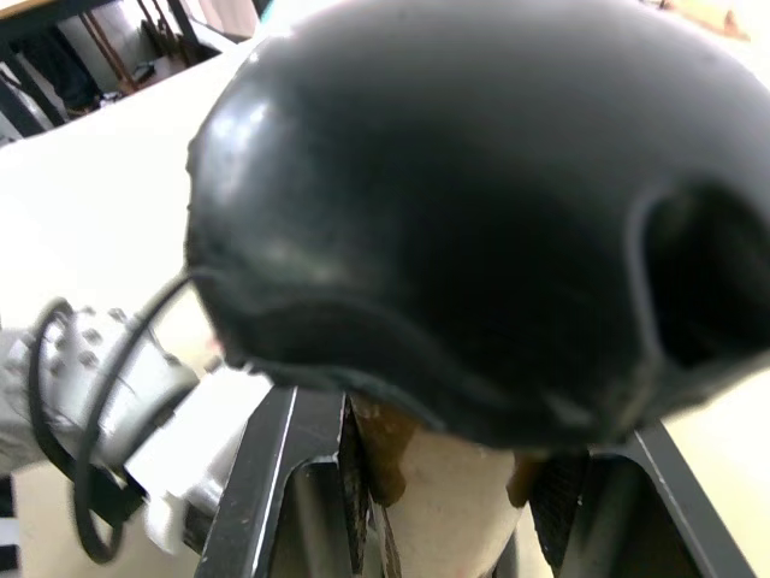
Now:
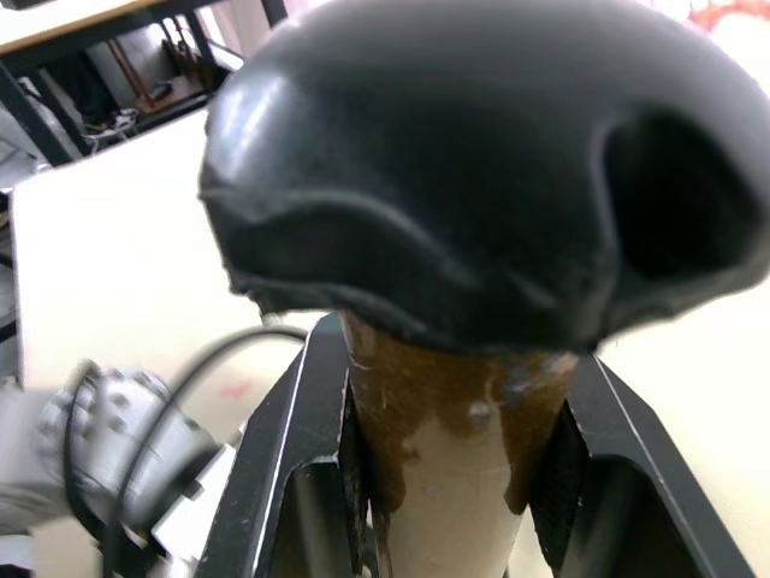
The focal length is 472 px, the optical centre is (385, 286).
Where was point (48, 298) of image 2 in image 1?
[25, 259]
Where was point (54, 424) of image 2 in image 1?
[22, 362]
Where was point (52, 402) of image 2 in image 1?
[20, 340]
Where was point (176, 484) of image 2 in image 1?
[152, 419]
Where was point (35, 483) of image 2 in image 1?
[3, 423]
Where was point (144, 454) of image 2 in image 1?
[117, 387]
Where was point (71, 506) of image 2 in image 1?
[40, 444]
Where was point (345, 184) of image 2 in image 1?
moved
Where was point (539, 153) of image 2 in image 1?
moved
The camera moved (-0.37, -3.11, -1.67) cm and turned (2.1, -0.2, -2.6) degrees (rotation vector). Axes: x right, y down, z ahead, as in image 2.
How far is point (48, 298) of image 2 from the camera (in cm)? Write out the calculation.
In image 1: (25, 259)
Lens distortion: small
Corrected for the turn = (25, 259) rotated by (-2.1, 0.2, 2.6) degrees = (30, 260)
Disparity in y = 260 - 298 = -38 px
Pixels from centre = 260 - 286 = -26 px
Depth = (focal length · move down - pixels from centre · move ahead) / disparity = (472 · (-3.11) - (-26) · (-1.67)) / (-38) = (-1467.92 - 43.42) / (-38) = -1511.34 / (-38) = 39.8 cm
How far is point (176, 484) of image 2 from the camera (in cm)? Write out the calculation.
In image 1: (152, 419)
Lens distortion: small
Corrected for the turn = (152, 419) rotated by (-2.1, 0.2, 2.6) degrees = (145, 427)
Disparity in y = 427 - 484 = -57 px
Pixels from centre = 427 - 286 = 141 px
Depth = (focal length · move down - pixels from centre · move ahead) / disparity = (472 · (-3.11) - 141 · (-1.67)) / (-57) = (-1467.92 - (-235.47)) / (-57) = -1232.45 / (-57) = 21.6 cm
